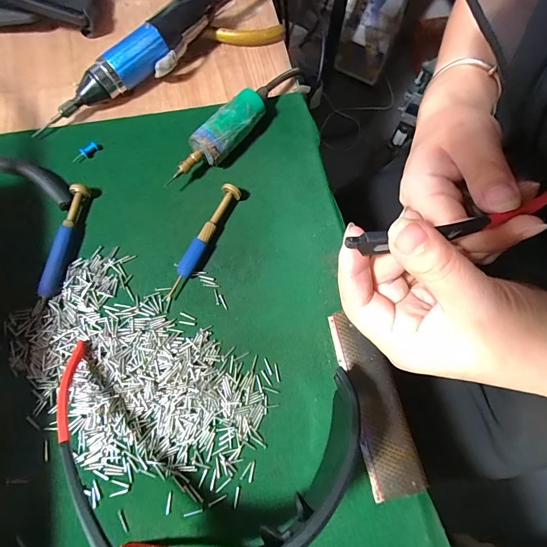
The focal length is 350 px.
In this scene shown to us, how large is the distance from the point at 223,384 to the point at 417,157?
0.187 metres

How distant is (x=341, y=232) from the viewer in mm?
269

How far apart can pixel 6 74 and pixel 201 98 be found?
0.177 metres

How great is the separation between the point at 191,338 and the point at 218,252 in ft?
0.217

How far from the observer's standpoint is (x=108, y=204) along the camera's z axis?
27.6 cm

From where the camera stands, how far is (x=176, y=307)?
25.1cm

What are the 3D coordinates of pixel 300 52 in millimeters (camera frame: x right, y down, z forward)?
(84, -688, 1085)

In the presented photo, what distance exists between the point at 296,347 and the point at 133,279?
129mm

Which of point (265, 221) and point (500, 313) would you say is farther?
point (265, 221)

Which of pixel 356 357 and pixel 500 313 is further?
pixel 356 357

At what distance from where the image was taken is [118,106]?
303 mm

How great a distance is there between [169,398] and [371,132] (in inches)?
48.66

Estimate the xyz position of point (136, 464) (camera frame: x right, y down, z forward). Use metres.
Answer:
(-0.086, 0.121, 0.219)

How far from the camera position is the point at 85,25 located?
31.3 centimetres

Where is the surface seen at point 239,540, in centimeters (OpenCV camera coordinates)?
(-2.0, 16.0, 20.8)

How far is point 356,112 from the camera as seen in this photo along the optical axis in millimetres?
1256

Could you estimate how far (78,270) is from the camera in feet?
0.837

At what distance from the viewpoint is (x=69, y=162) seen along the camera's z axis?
0.282 m

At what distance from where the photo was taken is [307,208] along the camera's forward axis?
0.277 meters

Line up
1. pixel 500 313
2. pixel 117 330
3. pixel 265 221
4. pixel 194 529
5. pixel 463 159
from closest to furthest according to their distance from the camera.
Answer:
1. pixel 500 313
2. pixel 463 159
3. pixel 194 529
4. pixel 117 330
5. pixel 265 221

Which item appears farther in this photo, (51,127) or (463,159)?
(51,127)

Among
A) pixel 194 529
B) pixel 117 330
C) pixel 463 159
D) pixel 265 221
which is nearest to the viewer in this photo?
pixel 463 159

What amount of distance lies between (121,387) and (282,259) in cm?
14.1
